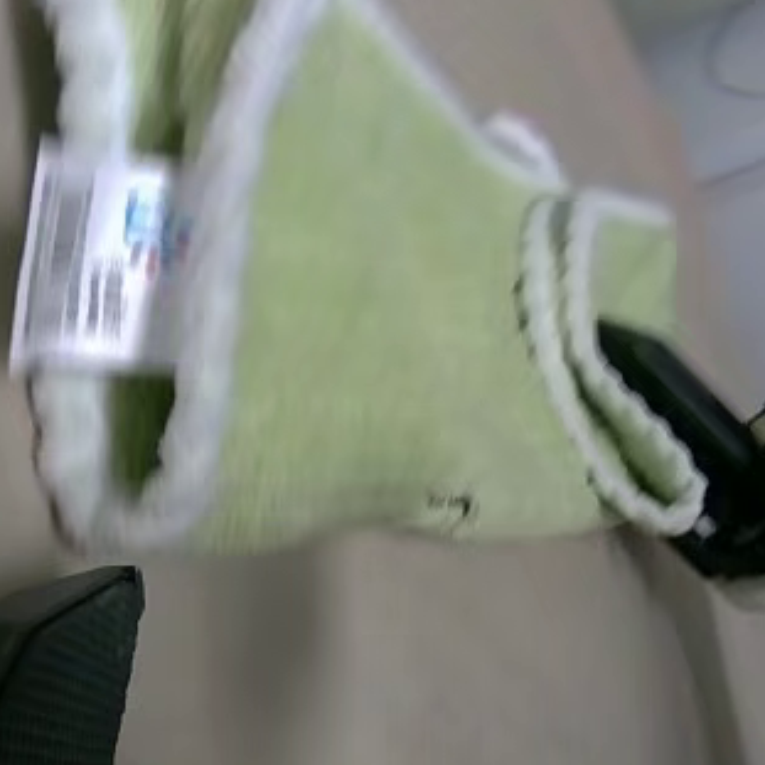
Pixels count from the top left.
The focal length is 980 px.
how wide the white label is? Report lengths in mm.
19

